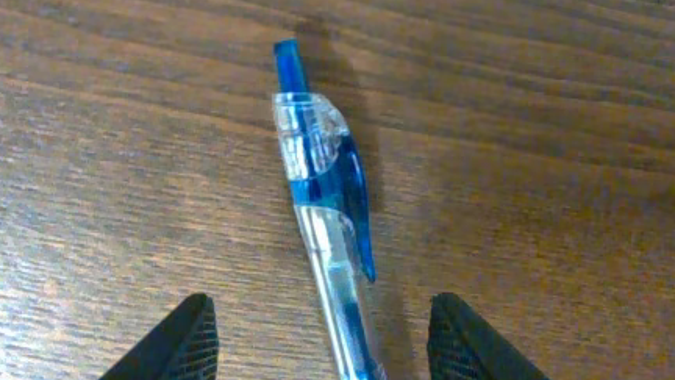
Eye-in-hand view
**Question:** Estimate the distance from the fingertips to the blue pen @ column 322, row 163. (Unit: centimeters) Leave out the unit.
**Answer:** 3.1

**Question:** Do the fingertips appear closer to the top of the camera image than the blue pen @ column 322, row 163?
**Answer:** no

